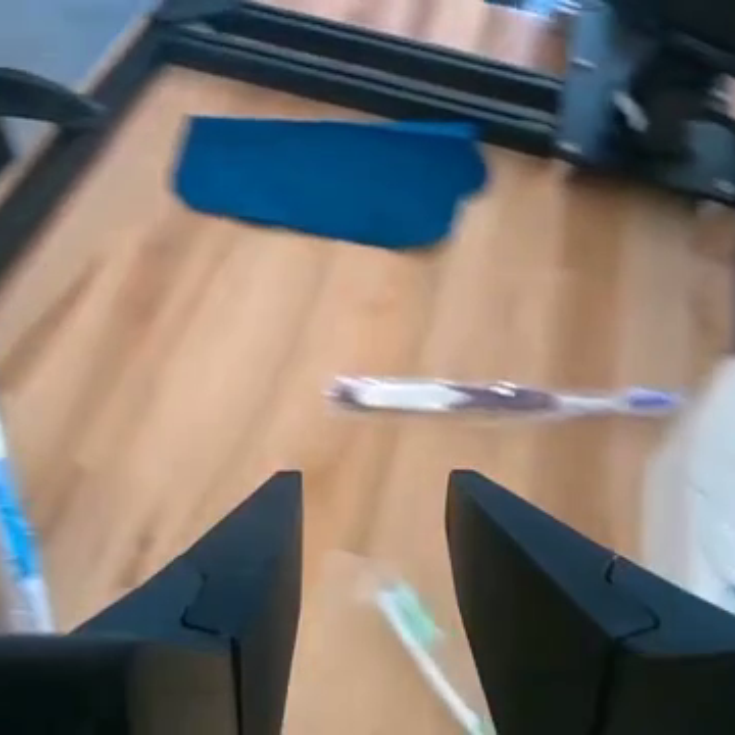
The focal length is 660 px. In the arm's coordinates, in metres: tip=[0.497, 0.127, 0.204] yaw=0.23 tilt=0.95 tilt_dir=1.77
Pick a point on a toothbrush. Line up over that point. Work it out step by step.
Toothbrush: pixel (368, 395)
Where the gripper would land: (331, 696)
Gap right in the picture ~ 0.019 m
Gap up in the picture ~ 0.148 m
Picture right, in the arm's axes = (cos(yaw), sin(yaw)) = (cos(0.23), sin(0.23)) = (0.974, 0.228)
Picture up, in the arm's axes = (-sin(yaw), cos(yaw)) = (-0.228, 0.974)
Move = gap right * picture right + gap up * picture up = 0.019 * (0.974, 0.228) + 0.148 * (-0.228, 0.974) = (-0.015, 0.148) m
Goal = tip + move = (0.497, 0.127) + (-0.015, 0.148) = (0.482, 0.275) m
Length of the move = sqrt((-0.015)**2 + 0.148**2) = 0.149 m
Lined up to begin with (within 0.02 m)? 0.149 >= 0.02, so no
